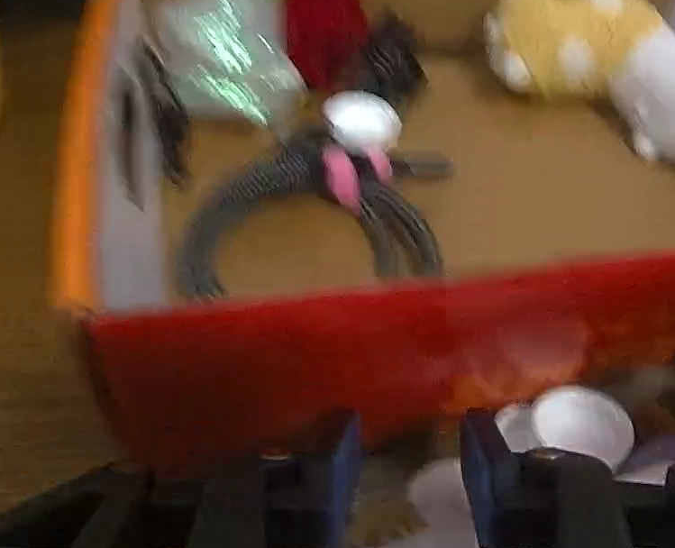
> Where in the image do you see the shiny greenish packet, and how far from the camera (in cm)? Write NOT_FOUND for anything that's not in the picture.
230,50, 26.4 cm
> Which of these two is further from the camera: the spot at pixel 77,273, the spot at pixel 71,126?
spot at pixel 71,126
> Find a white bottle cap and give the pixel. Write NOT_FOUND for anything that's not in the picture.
360,120
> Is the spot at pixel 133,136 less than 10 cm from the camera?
No.
